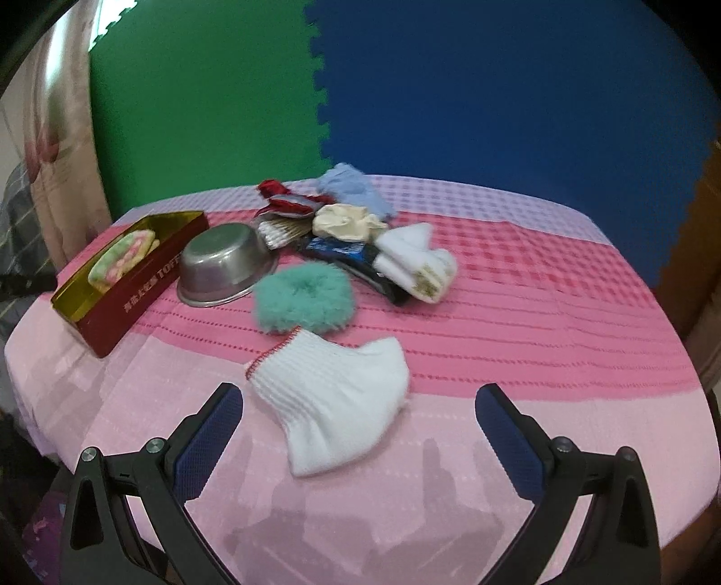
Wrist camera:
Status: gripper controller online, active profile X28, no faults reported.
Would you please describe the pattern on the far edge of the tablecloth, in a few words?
A purple and white check

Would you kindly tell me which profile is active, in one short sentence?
The active profile is X28.

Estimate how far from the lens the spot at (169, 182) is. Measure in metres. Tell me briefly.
It's roughly 0.596 meters from the lens.

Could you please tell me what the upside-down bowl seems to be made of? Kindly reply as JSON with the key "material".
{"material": "metal"}

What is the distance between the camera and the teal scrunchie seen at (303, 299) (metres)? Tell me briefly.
It's roughly 0.217 meters from the lens.

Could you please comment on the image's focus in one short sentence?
The image looks a little soft, with fine details slightly smeared.

